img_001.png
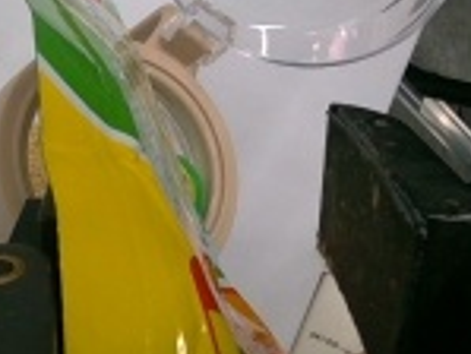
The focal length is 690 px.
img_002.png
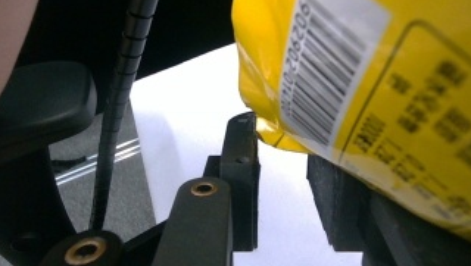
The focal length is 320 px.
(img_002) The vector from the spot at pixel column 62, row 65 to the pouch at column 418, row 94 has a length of 27.2 centimetres.
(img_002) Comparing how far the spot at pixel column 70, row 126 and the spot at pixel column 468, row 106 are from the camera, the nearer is the spot at pixel column 468, row 106.
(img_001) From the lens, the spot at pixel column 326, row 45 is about 20.3 centimetres away.
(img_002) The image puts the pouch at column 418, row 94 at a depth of 4.4 centimetres.
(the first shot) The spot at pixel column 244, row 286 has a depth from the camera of 33.1 centimetres.
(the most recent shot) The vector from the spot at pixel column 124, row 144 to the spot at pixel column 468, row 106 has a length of 129.6 centimetres.
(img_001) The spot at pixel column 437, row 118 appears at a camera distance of 148.3 centimetres.
